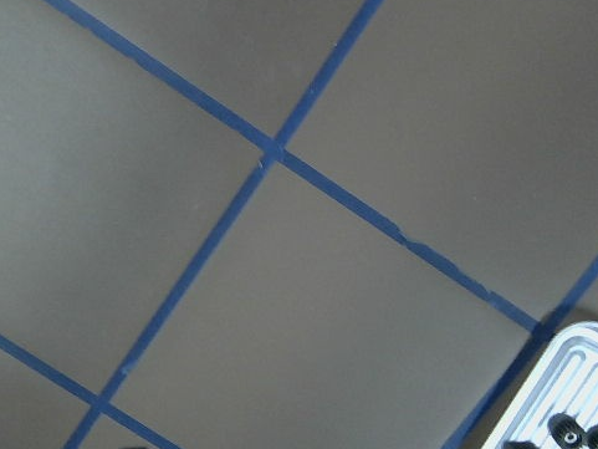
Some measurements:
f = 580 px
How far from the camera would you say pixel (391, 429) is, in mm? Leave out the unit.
409

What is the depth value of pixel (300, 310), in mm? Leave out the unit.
399

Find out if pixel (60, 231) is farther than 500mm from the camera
no

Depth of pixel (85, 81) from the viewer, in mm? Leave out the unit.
383

